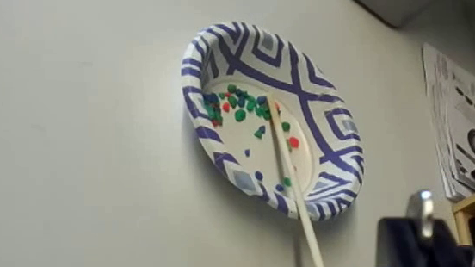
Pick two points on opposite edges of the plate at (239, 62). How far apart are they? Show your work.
Real size ≈ 14.5 cm
Opposite edges: (196, 35), (346, 208)
Apparent size = √((346 - 196)² + (208 - 35)²) = 229 px
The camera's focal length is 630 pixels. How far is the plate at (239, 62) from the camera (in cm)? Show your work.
Distance from the camera = focal length × real size / apparent size = 630 × 14.5 / 229 = 39.9 cm
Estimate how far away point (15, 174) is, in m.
0.312
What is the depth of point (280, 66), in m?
0.460
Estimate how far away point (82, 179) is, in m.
0.335
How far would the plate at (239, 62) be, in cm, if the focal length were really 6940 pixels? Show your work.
Distance from the camera = focal length × real size / apparent size = 6940 × 14.5 / 229 = 439.4 cm
